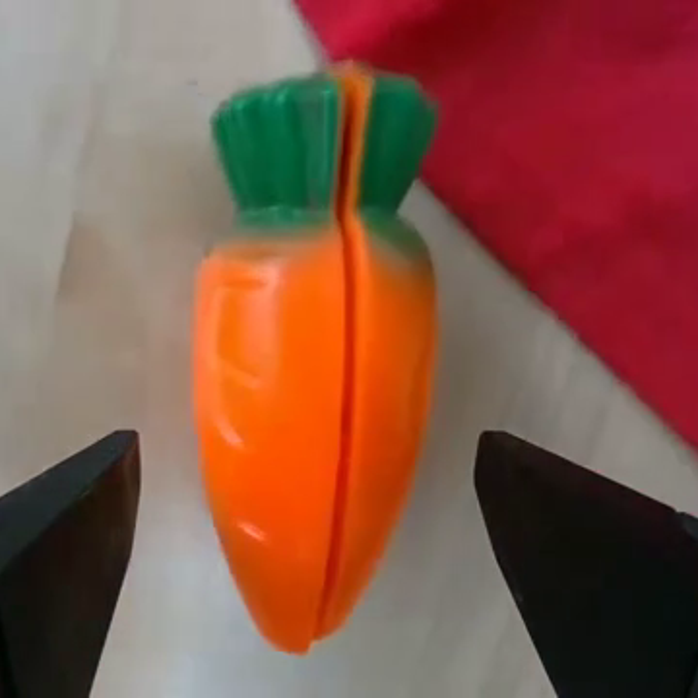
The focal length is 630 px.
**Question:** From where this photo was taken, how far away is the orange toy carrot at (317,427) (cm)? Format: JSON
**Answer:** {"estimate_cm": 8.7}

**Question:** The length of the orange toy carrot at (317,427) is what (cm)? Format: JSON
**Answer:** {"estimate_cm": 8.5}

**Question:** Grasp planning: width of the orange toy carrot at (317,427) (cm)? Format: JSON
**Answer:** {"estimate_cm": 3.6}

